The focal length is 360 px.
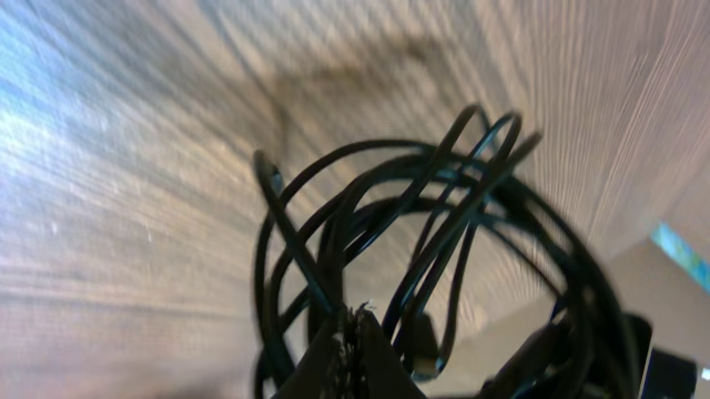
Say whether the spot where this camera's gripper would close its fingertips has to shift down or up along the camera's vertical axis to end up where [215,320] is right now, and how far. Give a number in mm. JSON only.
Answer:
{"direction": "down", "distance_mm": 70}

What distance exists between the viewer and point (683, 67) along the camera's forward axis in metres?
0.287

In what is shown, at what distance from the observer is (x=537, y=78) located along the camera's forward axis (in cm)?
22.8

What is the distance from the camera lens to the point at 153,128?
0.512 ft

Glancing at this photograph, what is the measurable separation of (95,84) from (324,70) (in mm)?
91

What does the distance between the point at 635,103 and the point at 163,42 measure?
352 mm

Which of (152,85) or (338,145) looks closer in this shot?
(152,85)

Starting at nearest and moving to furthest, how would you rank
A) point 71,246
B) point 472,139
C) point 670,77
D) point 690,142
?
point 71,246 < point 472,139 < point 670,77 < point 690,142

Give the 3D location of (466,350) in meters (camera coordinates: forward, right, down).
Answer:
(0.823, 0.253, 0.346)

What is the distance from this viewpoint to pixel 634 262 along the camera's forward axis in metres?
0.756

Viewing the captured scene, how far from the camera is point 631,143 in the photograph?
0.359 meters

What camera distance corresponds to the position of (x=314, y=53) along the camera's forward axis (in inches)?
6.24

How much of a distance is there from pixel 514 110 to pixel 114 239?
0.258 m

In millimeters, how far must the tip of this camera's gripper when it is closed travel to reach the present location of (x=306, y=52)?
118

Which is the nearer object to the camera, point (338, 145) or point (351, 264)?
point (338, 145)

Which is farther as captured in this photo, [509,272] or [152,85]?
[509,272]

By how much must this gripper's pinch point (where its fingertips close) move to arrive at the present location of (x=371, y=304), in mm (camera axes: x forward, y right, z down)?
(323, 18, 87)

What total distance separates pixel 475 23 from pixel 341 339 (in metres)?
0.169

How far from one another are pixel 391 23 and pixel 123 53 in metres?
0.109

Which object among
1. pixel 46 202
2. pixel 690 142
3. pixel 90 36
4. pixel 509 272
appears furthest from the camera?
pixel 509 272

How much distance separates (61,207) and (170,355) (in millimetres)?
210

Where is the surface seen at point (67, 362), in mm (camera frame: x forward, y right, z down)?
(271, -219, 124)

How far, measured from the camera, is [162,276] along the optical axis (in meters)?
0.235

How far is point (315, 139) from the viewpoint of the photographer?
0.644 ft

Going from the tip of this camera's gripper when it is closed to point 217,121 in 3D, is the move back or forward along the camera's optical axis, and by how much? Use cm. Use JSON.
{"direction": "forward", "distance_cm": 7.1}

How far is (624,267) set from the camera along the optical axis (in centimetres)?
75.9

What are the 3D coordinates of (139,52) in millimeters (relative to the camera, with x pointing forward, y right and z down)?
(132, -80, -55)
